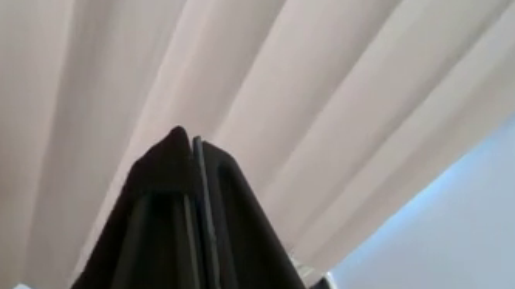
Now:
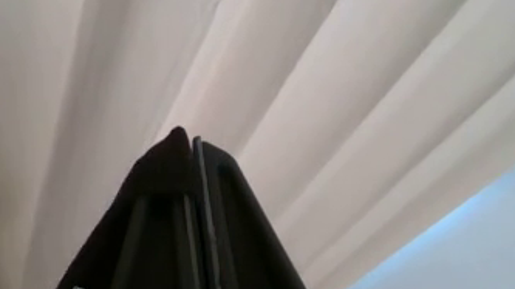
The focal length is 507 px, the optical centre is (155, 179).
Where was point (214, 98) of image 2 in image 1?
[199, 67]
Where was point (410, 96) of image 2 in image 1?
[381, 67]
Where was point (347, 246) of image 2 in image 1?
[334, 221]
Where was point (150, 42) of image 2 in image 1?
[139, 12]
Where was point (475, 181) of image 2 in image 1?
[451, 154]
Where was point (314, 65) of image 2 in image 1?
[289, 35]
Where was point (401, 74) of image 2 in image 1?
[370, 45]
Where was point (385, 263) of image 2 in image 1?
[373, 239]
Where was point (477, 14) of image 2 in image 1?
out of view
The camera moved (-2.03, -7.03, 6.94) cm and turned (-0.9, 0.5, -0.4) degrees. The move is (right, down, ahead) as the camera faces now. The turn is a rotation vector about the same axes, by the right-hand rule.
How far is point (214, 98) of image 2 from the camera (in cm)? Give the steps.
In image 1: (199, 67)
Lens distortion: small
With the camera's turn undone = (199, 67) rotated by (0.9, -0.5, 0.4) degrees = (196, 59)
Parallax in y = 59 - 98 = -39 px
Pixels from centre = 59 - 179 = -120 px
Depth = (focal length × move down - pixels from centre × move ahead) / parallax = (507 × (-7.03) - (-120) × 6.94) / (-39) = (-3564.21 - (-832.8)) / (-39) = -2731.41 / (-39) = 70.0 cm
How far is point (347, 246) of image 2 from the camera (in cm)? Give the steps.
In image 1: (334, 221)
Lens distortion: small
With the camera's turn undone = (334, 221) rotated by (0.9, -0.5, 0.4) degrees = (329, 214)
Parallax in y = 214 - 246 = -32 px
Pixels from centre = 214 - 179 = 35 px
Depth = (focal length × move down - pixels from centre × move ahead) / parallax = (507 × (-7.03) - 35 × 6.94) / (-32) = (-3564.21 - 242.9) / (-32) = -3807.11 / (-32) = 119.0 cm
